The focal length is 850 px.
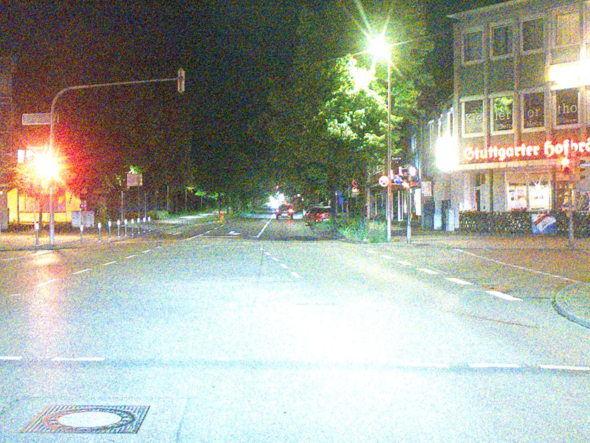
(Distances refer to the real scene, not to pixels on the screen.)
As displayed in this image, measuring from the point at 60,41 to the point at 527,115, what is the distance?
1398 inches

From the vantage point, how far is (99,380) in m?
7.40

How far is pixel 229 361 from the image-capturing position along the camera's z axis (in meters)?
8.37

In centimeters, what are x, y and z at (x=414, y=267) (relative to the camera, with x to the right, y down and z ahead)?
(310, 114, 2226)

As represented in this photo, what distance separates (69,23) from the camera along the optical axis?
59057mm

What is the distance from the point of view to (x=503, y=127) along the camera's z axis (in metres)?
40.2

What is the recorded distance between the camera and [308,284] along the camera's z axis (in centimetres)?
1672

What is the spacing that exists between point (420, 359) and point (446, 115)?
37.4 meters

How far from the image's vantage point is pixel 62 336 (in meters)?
9.85

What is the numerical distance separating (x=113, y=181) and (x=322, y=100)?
28.6 metres

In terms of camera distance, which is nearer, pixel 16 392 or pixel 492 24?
pixel 16 392

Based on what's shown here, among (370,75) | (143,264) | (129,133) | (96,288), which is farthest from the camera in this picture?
(129,133)

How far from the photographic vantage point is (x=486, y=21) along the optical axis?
39.6 m

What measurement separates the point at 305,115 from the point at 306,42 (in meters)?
3.37

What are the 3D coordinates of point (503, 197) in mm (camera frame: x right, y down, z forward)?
(10216, -1132, 41976)

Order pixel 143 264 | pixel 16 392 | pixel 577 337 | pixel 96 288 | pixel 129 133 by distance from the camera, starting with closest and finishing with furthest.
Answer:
pixel 16 392, pixel 577 337, pixel 96 288, pixel 143 264, pixel 129 133

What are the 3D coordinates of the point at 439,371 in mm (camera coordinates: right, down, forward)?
(1364, 1346, 8130)

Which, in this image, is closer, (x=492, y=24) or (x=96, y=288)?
(x=96, y=288)

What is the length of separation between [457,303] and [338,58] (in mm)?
25394

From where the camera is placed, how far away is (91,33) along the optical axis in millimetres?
60376

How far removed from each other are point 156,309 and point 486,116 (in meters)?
30.0

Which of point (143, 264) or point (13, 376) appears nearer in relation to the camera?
point (13, 376)

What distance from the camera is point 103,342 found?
9.47 m
